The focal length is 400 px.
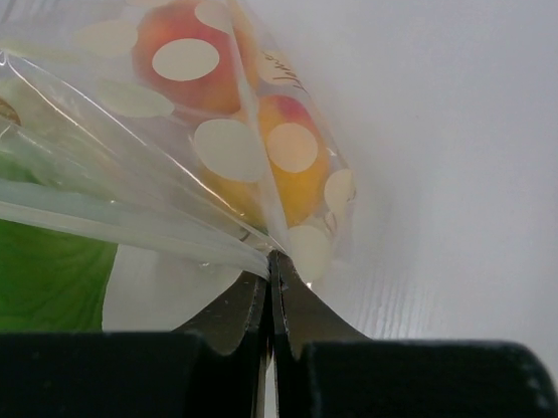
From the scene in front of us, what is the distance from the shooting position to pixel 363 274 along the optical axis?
275 millimetres

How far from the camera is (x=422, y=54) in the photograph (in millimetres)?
309

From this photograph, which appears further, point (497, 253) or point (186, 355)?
point (497, 253)

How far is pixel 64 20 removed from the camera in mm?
312

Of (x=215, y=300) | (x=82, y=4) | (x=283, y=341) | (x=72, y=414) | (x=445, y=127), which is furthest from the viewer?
(x=82, y=4)

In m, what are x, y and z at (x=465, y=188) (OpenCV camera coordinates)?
(0.136, -0.015, 0.286)

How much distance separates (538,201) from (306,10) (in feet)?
0.762

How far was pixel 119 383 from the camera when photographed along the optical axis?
0.031 metres

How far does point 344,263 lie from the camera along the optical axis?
277 mm

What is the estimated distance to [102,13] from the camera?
315 mm

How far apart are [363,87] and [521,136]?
4.90 inches

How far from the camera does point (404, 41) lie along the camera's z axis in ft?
1.024

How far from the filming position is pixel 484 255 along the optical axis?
276 mm

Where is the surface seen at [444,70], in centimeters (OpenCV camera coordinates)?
(13.0, -10.9, 30.6)

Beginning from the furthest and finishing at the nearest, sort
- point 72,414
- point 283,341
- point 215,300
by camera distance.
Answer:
point 215,300, point 283,341, point 72,414

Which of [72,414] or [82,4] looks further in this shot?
[82,4]

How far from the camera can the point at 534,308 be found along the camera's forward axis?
0.268 m

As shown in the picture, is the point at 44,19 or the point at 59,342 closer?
the point at 59,342

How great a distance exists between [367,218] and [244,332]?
218 millimetres

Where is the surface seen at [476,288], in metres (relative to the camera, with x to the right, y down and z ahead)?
(0.137, 0.056, 0.272)

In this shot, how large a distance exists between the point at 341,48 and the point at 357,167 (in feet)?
0.327

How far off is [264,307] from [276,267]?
0.107ft

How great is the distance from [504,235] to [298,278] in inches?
8.84
